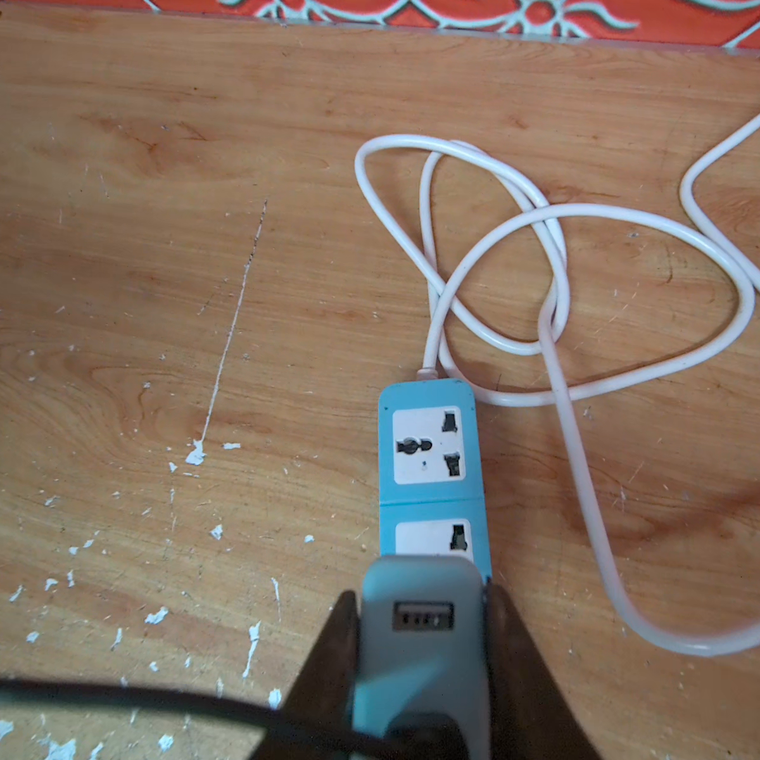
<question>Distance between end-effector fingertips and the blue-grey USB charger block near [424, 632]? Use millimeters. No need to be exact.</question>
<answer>14mm</answer>
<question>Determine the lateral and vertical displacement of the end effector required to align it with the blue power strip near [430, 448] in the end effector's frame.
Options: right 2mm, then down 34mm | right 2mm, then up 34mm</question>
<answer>right 2mm, then down 34mm</answer>
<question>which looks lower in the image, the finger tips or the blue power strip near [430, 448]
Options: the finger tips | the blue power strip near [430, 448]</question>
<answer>the finger tips</answer>
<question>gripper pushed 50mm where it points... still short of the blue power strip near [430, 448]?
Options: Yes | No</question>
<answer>Yes</answer>
